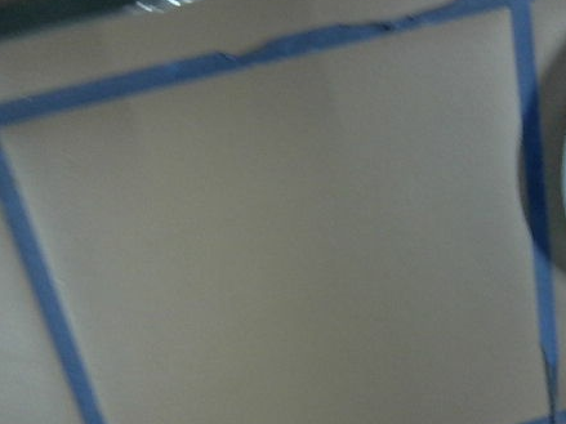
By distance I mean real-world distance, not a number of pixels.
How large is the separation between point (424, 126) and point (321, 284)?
0.302ft

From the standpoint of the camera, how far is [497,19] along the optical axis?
0.895 ft

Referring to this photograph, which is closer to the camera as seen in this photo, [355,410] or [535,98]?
[535,98]

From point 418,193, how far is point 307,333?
0.296 feet

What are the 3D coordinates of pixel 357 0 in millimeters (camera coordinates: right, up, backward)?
(33, 93, -263)

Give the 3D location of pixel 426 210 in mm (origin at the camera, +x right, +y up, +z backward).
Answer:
(71, 1, -294)

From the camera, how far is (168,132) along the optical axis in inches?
10.60

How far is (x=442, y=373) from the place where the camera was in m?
0.32

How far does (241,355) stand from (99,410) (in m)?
0.08

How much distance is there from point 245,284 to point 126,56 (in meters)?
0.12

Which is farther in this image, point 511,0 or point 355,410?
point 355,410

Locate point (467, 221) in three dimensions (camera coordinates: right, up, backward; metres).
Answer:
(0.093, -0.005, -0.298)

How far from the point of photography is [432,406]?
12.82 inches

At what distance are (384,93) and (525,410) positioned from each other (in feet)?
0.66

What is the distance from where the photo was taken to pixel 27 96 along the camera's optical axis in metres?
0.26

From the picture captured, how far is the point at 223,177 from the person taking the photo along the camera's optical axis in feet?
0.91

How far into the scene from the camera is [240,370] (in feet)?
1.00

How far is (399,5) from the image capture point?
0.27 m

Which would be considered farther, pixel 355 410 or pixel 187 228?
pixel 355 410

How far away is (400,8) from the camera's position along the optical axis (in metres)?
0.27

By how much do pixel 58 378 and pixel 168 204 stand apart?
0.10 m
